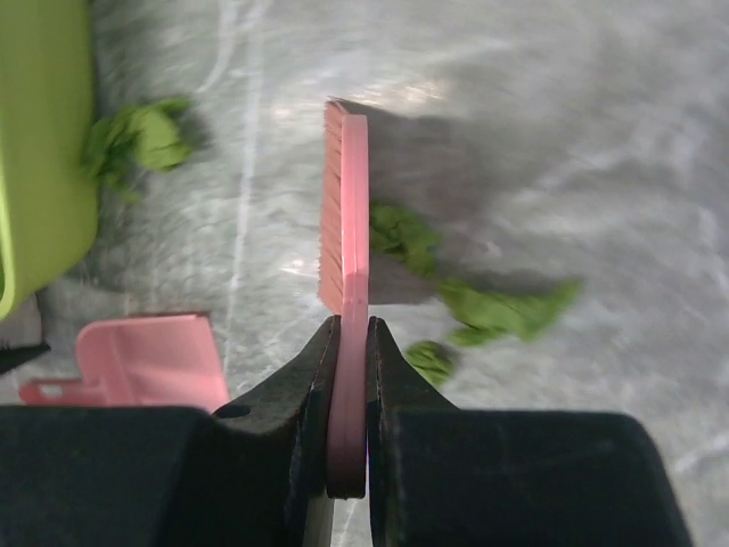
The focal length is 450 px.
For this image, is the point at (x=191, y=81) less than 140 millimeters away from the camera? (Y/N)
N.
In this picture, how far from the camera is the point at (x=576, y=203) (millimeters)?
208 millimeters.
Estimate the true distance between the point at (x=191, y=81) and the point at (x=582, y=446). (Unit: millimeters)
300 millimeters.
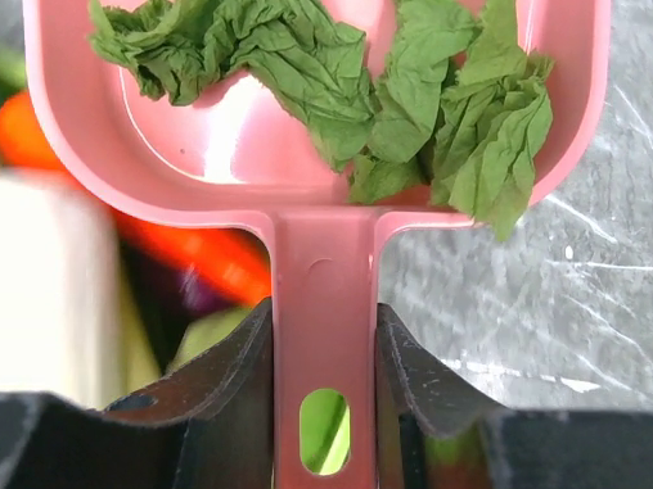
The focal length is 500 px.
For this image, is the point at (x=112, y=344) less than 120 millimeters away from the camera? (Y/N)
N.
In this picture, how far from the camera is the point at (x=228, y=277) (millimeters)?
238 millimeters.
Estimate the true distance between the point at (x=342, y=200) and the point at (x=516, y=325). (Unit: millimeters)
223 millimeters.
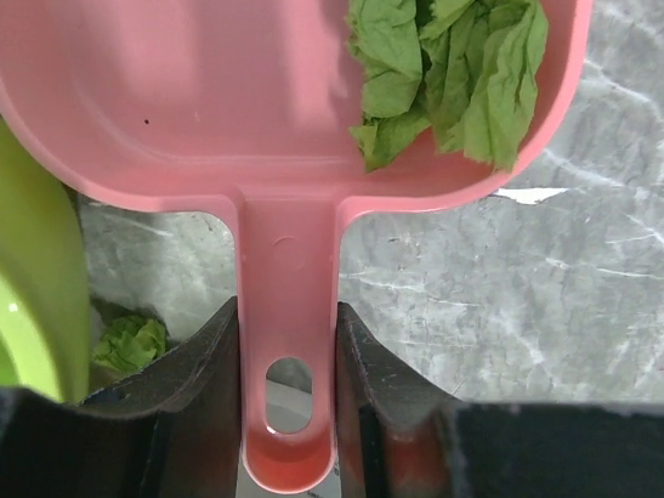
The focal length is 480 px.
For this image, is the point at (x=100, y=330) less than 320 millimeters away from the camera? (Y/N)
Y.
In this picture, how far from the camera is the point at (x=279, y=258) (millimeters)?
120 millimeters.
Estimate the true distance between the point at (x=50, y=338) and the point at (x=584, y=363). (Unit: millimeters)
222 millimeters.
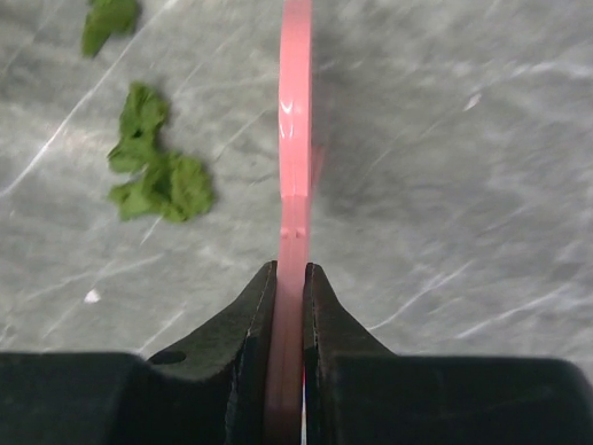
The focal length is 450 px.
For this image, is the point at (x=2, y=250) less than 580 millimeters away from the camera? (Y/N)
Y.
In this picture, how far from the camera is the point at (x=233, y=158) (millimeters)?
268 millimeters.
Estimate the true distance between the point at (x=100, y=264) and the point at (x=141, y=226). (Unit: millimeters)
38 millimeters.
